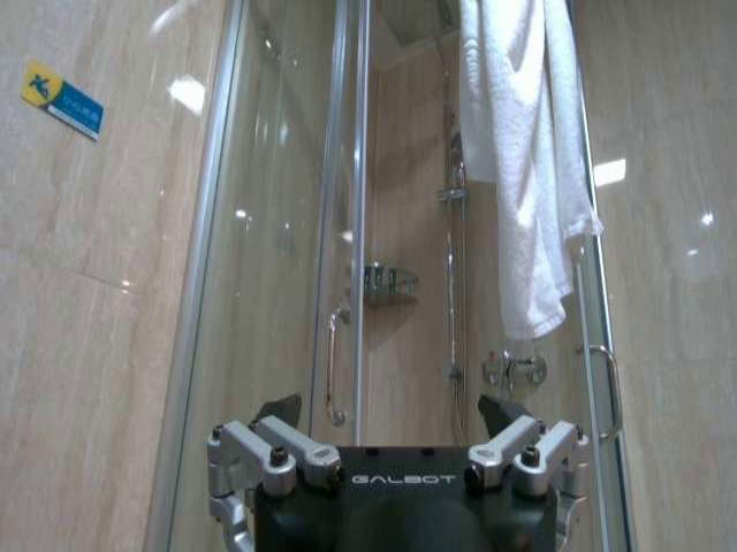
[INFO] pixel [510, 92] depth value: 656 millimetres
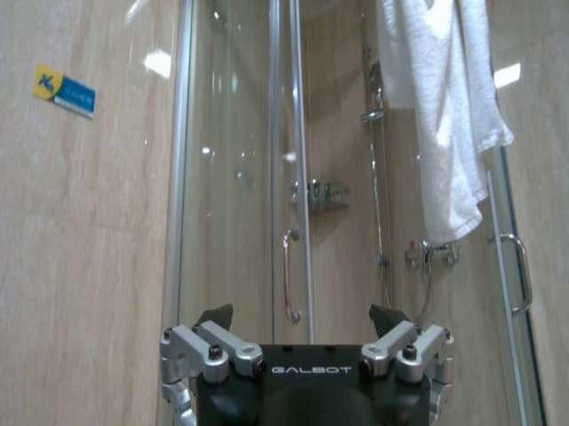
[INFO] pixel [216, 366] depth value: 125 millimetres
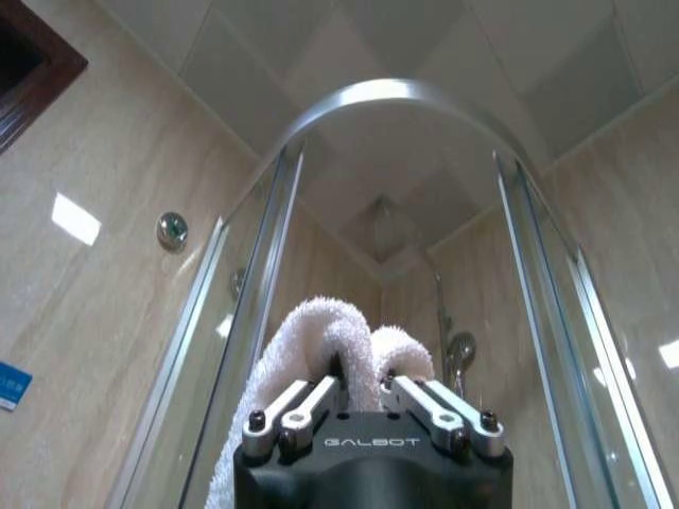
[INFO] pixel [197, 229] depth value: 1164 millimetres
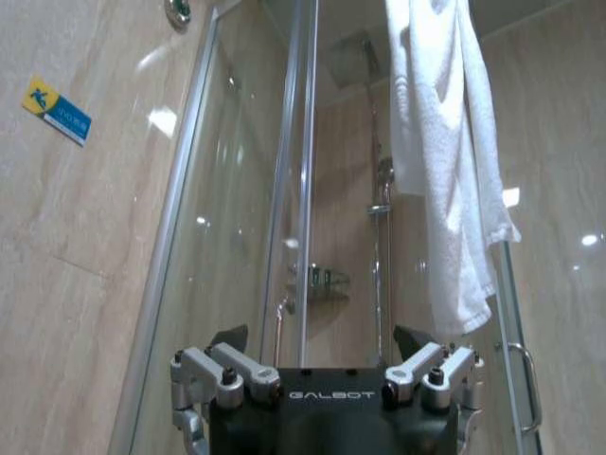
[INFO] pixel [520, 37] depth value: 1451 millimetres
